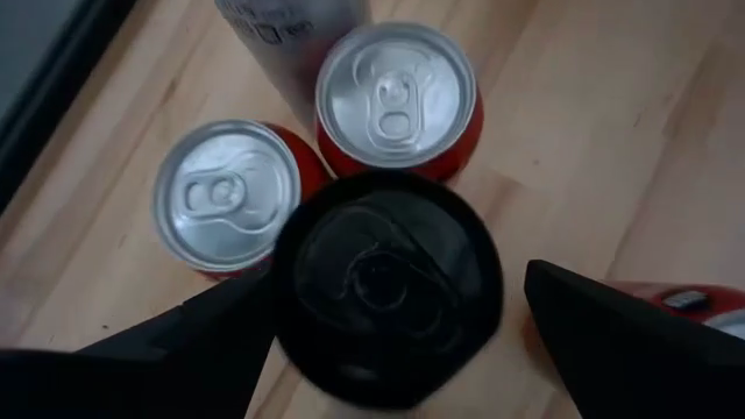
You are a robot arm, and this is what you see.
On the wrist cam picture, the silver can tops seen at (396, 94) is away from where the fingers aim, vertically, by 1.9 inches up.
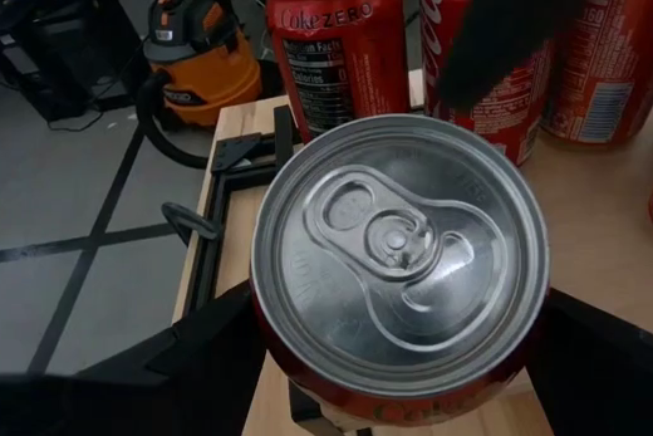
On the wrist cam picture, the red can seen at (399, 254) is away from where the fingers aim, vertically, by 0.9 inches up.
